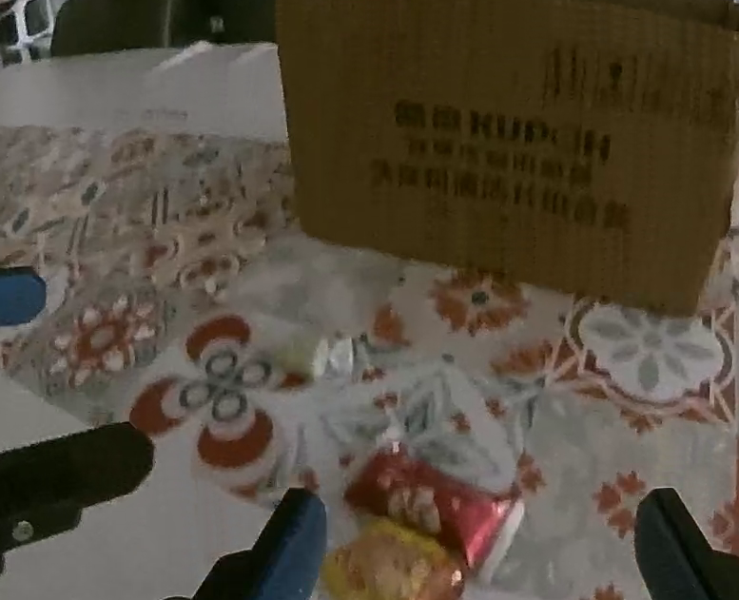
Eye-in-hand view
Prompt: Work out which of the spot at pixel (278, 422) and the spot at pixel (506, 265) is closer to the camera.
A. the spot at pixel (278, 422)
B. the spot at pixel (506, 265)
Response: A

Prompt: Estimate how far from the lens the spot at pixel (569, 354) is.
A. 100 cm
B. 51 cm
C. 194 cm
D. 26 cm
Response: D

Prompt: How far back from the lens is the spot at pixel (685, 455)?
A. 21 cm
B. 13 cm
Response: A

